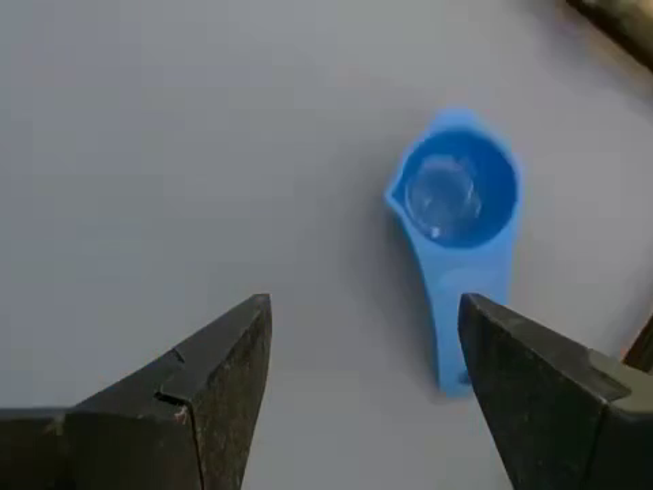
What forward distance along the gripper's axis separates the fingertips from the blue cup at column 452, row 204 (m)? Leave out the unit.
0.141
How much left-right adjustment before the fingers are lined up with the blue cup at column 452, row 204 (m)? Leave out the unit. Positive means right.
0.052
